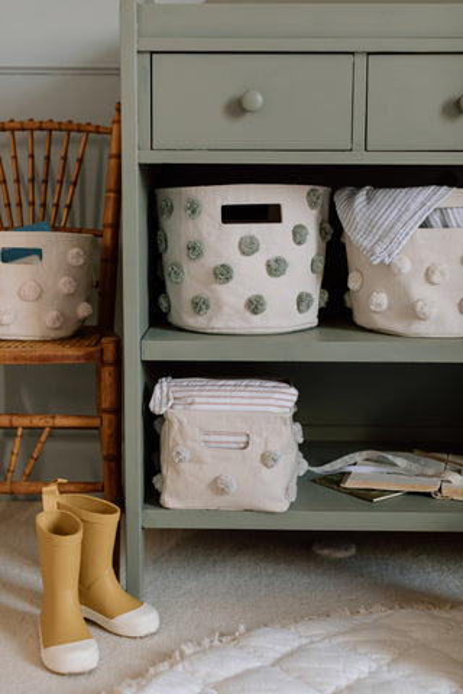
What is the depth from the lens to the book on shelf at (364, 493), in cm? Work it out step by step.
Edge pixels: (312, 479), (403, 494)
True size across the view ~ 17.3 cm
Size in pixels = sqrt((403 - 312)**2 + (494 - 479)**2) = 92 px
Focal length ~ 760 px
Depth = focal length * true size / size in pixels = 760 * 17.3 / 92 = 142.9 cm
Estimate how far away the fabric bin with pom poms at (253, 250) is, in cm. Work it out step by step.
Edge pixels: (157, 234), (331, 234)
True size across the view ~ 30.4 cm
Size in pixels = 331 - 157 = 174 px
Depth = focal length * true size / size in pixels = 760 * 30.4 / 174 = 132.8 cm
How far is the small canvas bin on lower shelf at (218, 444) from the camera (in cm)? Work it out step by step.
Edge pixels: (160, 440), (302, 440)
True size across the view ~ 24.5 cm
Size in pixels = 302 - 160 = 142 px
Depth = focal length * true size / size in pixels = 760 * 24.5 / 142 = 131.1 cm
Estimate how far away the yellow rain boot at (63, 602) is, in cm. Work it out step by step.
Edge pixels: (60, 510), (71, 675)
True size across the view ~ 25.6 cm
Size in pixels = sqrt((71 - 60)**2 + (675 - 510)**2) = 165 px
Depth = focal length * true size / size in pixels = 760 * 25.6 / 165 = 117.9 cm
